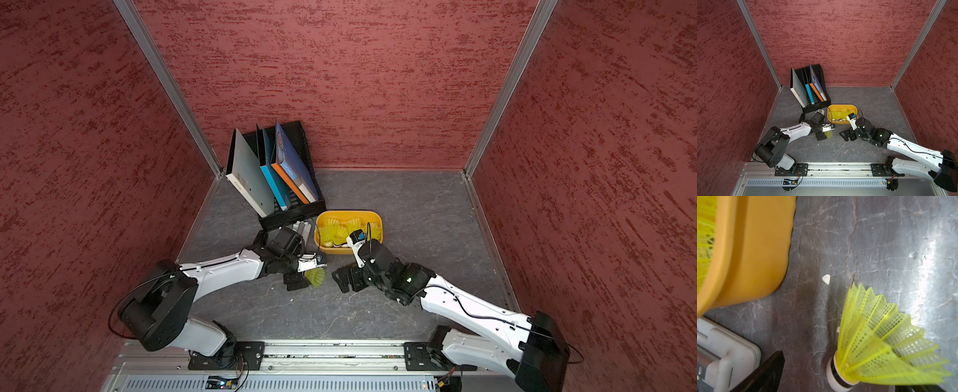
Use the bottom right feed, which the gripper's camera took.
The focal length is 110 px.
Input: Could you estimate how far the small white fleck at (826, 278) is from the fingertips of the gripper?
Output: 65 millimeters in a straight line.
